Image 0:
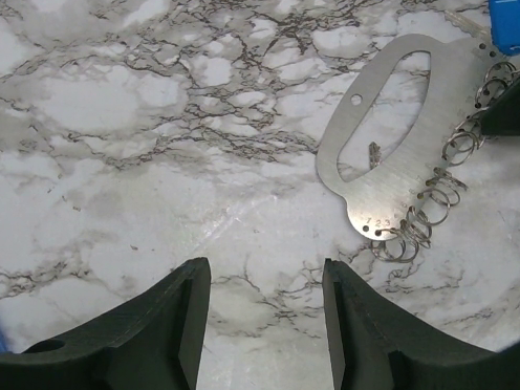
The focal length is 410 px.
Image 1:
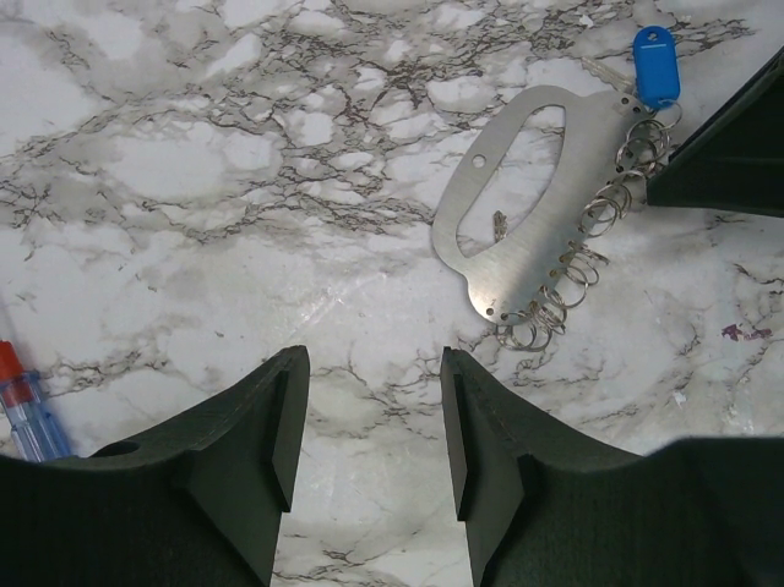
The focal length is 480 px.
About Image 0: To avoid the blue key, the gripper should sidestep left.
